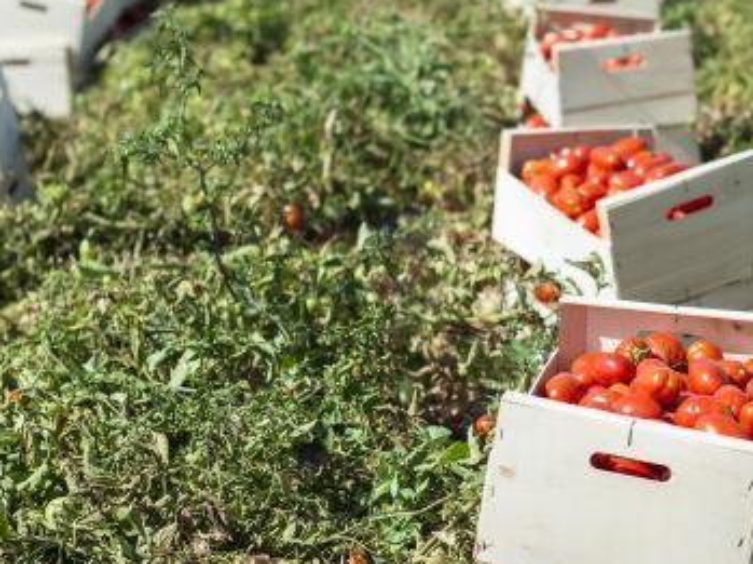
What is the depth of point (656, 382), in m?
3.869
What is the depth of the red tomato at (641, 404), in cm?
374.9
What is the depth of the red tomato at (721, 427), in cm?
363.6
